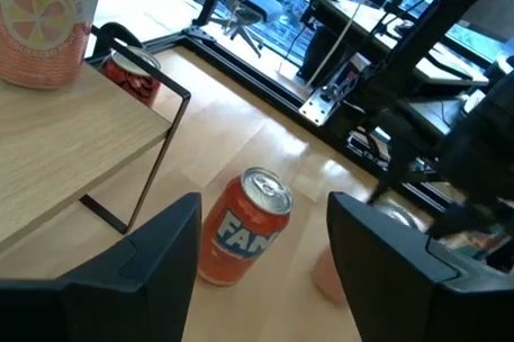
**Question:** In the gripper's frame of reference, is the orange Fanta can near (243, 223) up or down from the jaws' axis, and how much?
**Answer:** Nudge it 4.5 in down.

**Question:** Lateral shift needed to align the end effector with the Spindrift can near (35, 5)?
**Answer:** About 4.8 in to the left.

**Question:** Please report the distance between the lens and the Spindrift can near (35, 5).
**Answer:** Looks like 8.2 in.

